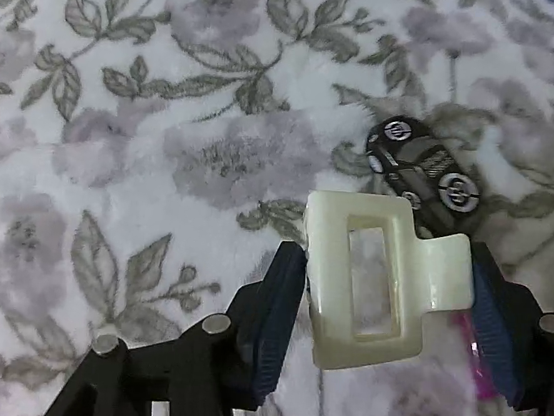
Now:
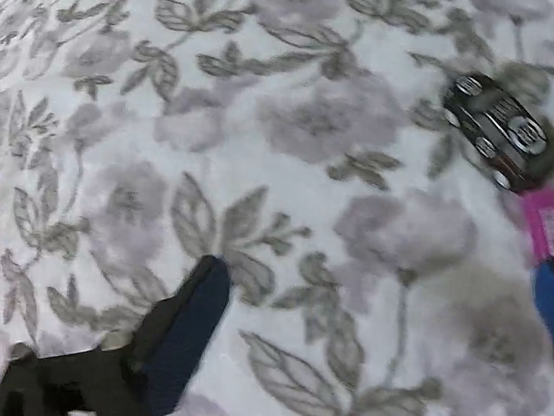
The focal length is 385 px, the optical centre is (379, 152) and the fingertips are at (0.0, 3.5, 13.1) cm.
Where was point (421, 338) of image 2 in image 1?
[342, 400]
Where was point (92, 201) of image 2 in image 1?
out of view
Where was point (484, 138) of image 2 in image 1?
[411, 192]
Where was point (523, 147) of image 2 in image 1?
[453, 207]
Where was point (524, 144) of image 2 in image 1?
[455, 203]
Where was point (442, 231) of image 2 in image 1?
[362, 290]
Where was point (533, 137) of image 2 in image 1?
[465, 195]
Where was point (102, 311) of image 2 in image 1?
[11, 361]
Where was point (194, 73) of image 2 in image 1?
[97, 90]
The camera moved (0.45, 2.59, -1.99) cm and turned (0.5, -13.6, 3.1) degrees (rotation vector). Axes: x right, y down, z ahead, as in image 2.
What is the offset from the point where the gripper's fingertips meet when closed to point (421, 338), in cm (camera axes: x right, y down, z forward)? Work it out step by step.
In image 1: (342, 400)
Lens distortion: too large to triangulate
Estimated depth ~ 16.5 cm
Right of the camera ~ 1.9 cm
Down from the camera ~ 8.7 cm
Offset = (right, down, depth) - fingertips = (1.9, 8.7, 16.5) - (0.0, 3.5, 13.1) = (1.9, 5.2, 3.4) cm
If I closed now, would that point be between the fingertips? no
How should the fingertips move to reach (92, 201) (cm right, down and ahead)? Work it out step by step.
In image 1: out of view, so can't triangulate
Estimated depth ~ 18.6 cm
Right of the camera ~ -17.6 cm
Down from the camera ~ 3.0 cm
Offset = (right, down, depth) - fingertips = (-17.6, 3.0, 18.6) - (0.0, 3.5, 13.1) = (-17.6, -0.5, 5.5) cm
If I closed now, would that point be between the fingertips? no
